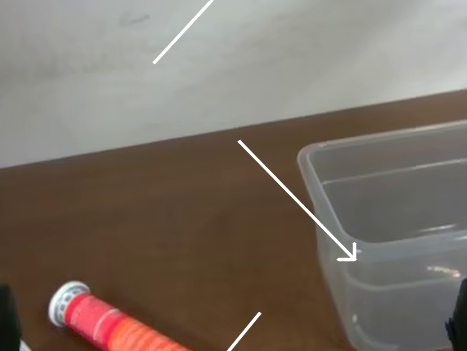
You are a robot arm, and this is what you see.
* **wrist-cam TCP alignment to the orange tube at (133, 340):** 0.07 m left; 0.17 m down.
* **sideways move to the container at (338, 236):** 0.06 m right.
